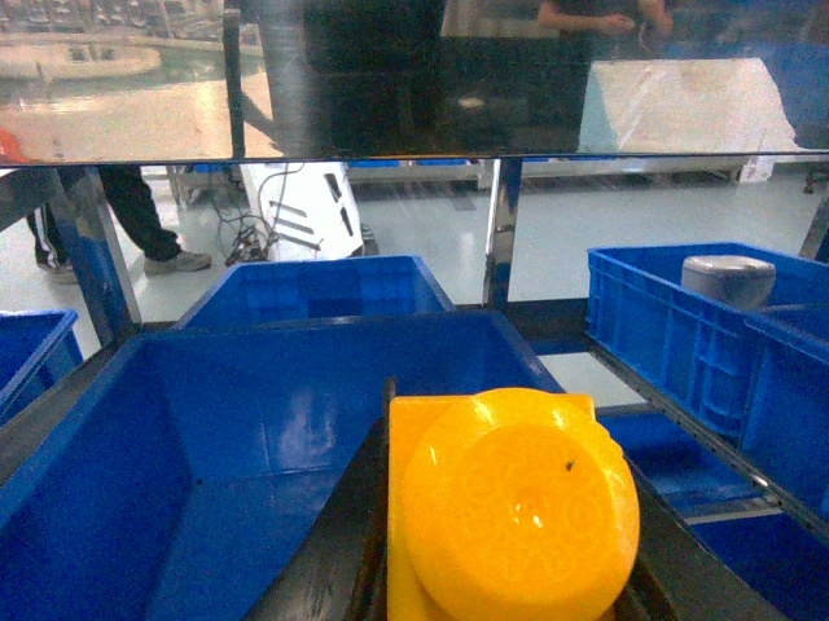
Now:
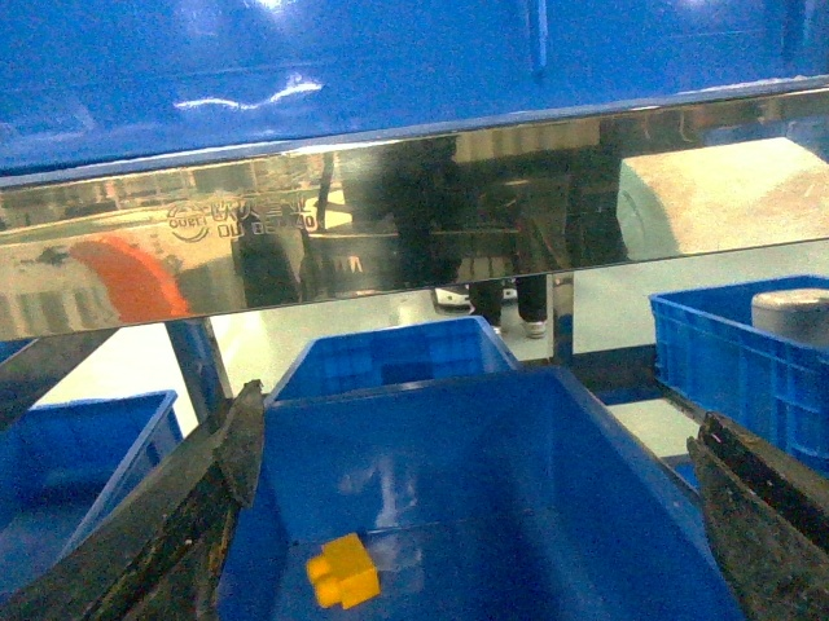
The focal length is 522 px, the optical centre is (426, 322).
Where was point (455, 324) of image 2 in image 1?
[389, 261]
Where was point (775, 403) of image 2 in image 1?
[695, 363]
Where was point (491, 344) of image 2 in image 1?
[426, 285]
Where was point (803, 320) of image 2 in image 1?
[729, 285]
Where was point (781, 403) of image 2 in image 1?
[702, 363]
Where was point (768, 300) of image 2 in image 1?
[698, 264]
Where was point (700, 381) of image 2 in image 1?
[626, 337]
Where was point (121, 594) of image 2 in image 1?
on the gripper
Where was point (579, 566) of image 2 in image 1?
hidden
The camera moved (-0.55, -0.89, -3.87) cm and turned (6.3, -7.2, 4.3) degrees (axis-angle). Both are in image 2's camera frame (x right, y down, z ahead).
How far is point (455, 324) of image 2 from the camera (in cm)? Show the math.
Same point in image 1: (389, 261)
Lens distortion: small
Corrected for the turn = (389, 261) rotated by (-6.3, 7.2, -4.3) degrees = (452, 319)
Parallax in y = 319 - 324 = -5 px, too small to triangulate
Depth by eye ≈ 97.9 cm
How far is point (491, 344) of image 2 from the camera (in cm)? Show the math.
Same point in image 1: (426, 285)
Lens distortion: small
Corrected for the turn = (426, 285) rotated by (-6.3, 7.2, -4.3) degrees = (491, 340)
Parallax in y = 340 - 344 = -4 px, too small to triangulate
Depth by eye ≈ 83.6 cm
